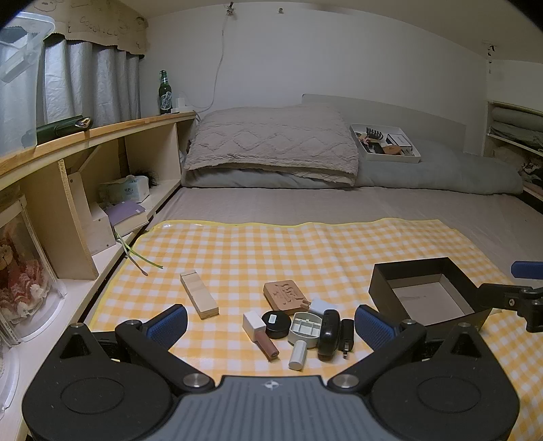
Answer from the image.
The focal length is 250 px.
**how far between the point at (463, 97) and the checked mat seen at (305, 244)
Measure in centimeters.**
165.0 cm

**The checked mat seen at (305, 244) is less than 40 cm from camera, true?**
no

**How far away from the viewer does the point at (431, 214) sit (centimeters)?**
84.1 cm

